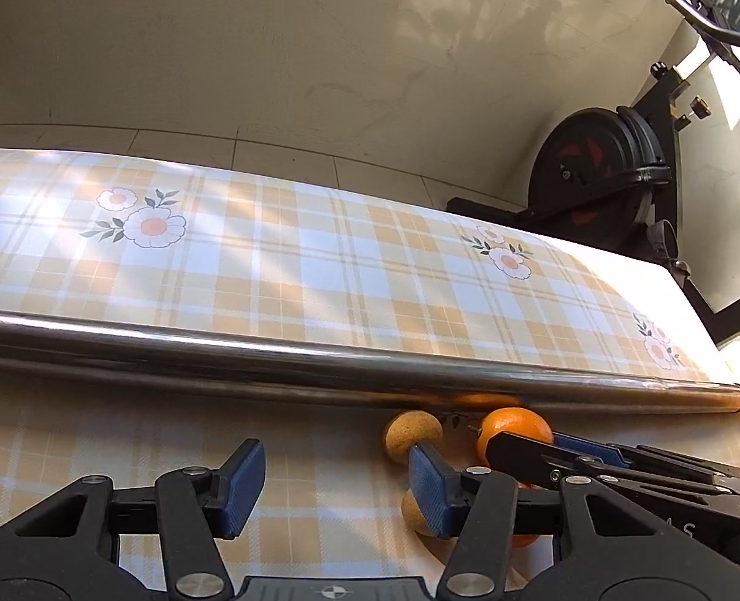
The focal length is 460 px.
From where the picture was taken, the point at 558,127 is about 1215 millimetres away.
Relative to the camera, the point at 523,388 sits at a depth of 227 millimetres.
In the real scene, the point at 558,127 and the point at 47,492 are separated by 1409 millimetres, point to point.
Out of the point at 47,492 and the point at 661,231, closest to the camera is the point at 47,492.
